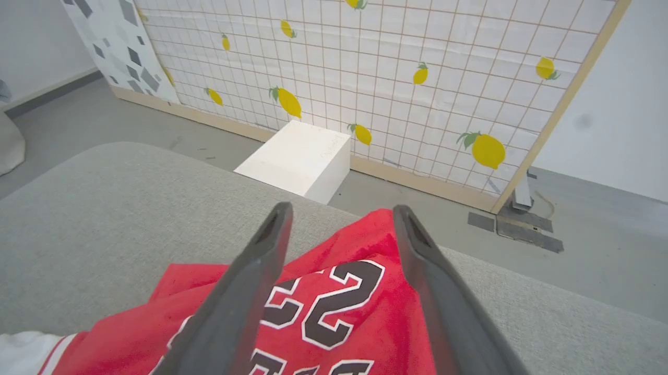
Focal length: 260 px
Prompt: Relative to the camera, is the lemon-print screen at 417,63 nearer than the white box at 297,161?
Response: yep

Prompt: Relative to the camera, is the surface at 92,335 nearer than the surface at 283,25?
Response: yep

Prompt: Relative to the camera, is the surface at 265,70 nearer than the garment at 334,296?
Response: nope

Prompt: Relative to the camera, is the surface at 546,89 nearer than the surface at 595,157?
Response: yep

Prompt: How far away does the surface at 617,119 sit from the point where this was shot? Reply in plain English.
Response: The depth is 0.624 meters.

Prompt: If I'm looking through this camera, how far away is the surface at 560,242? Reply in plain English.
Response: Somewhere near 0.682 meters.

